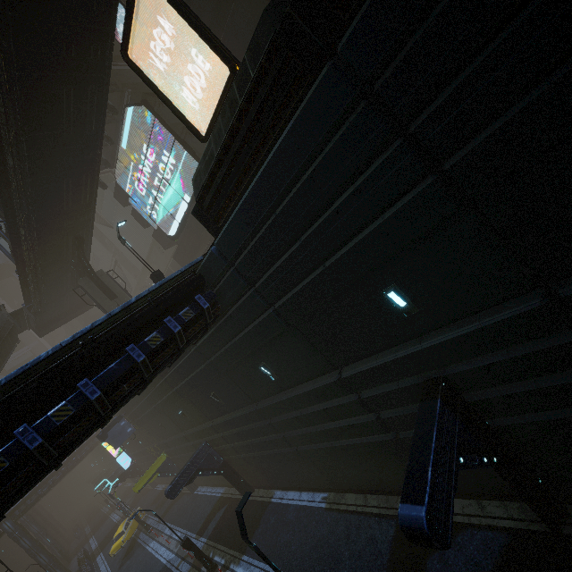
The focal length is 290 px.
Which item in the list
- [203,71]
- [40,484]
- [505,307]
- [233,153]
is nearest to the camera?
[505,307]

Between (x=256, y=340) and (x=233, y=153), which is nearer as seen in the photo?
(x=233, y=153)

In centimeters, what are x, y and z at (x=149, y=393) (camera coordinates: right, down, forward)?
(-999, 789, 2095)

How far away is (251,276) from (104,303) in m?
21.2

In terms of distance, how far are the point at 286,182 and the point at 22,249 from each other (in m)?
23.6

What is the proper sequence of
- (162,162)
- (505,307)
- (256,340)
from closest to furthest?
(505,307)
(256,340)
(162,162)

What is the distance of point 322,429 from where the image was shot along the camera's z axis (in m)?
11.7

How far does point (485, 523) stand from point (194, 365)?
12649 millimetres

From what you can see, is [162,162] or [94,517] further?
[94,517]

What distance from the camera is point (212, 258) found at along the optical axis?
31.4ft

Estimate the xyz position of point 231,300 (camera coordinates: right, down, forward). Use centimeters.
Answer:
(-194, 53, 1024)

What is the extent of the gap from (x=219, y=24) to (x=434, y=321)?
66.2 ft

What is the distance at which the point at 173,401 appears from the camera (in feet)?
62.5

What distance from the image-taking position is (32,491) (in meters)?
38.8

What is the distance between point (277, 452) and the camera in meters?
15.1

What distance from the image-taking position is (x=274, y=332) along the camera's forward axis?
9.97 metres

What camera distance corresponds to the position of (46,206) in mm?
18297

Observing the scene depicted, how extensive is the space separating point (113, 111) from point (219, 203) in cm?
1934

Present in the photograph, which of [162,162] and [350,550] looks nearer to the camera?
[350,550]

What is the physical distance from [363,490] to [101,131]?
23803mm

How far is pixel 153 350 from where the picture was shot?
8.66m

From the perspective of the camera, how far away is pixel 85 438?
24.8 feet

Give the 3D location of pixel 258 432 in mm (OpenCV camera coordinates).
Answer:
(-1417, 7596, 14867)
